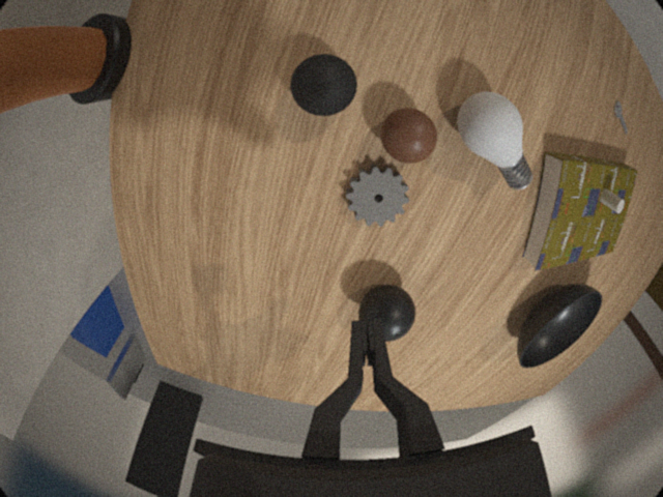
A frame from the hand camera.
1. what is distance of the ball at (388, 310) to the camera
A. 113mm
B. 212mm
B
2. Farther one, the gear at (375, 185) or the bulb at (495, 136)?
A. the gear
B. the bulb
A
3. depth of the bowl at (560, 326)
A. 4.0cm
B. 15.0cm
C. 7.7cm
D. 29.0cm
D
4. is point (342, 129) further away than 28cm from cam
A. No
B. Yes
A
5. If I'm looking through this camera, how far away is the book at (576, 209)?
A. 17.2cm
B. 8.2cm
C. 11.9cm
A
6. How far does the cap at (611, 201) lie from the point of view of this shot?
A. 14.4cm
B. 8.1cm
A
